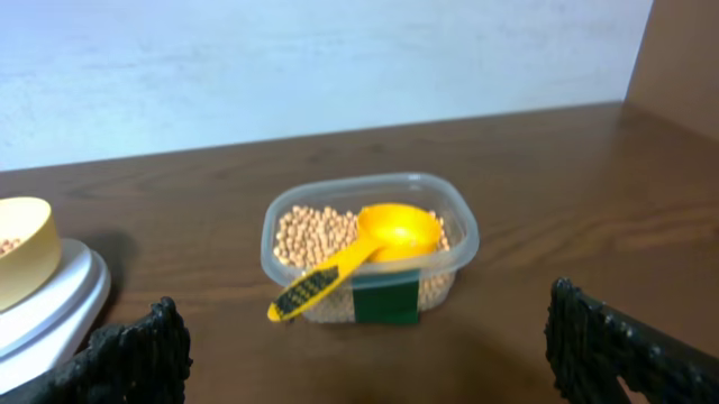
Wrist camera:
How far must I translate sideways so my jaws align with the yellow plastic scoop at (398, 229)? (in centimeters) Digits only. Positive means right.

+3

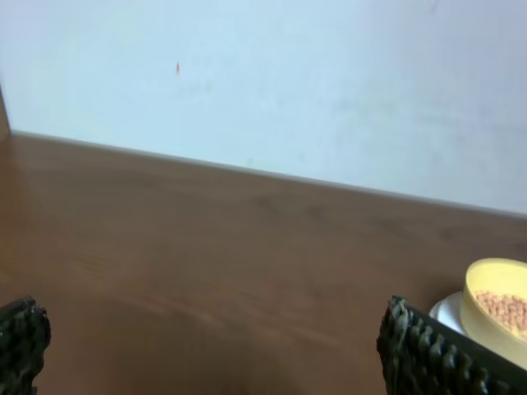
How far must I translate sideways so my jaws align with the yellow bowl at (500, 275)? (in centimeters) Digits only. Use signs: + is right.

+28

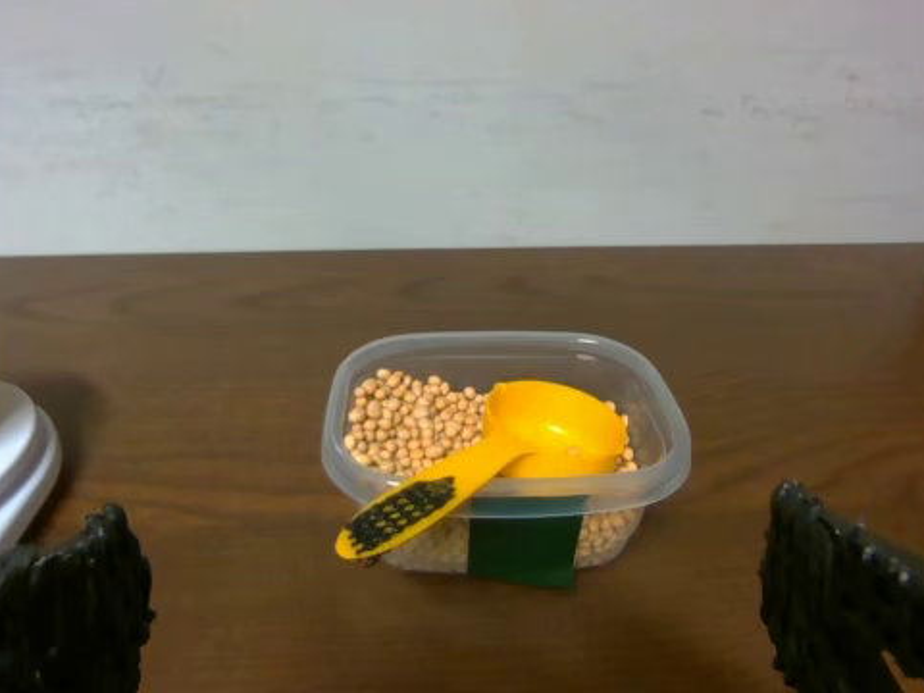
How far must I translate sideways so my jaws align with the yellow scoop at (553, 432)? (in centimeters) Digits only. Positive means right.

+5

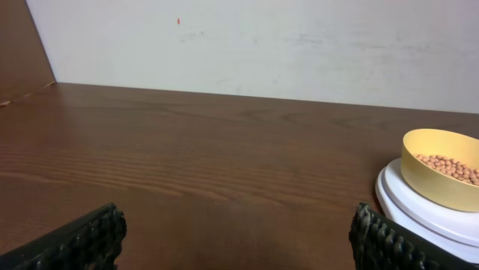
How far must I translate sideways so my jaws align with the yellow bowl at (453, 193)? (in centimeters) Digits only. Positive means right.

+22

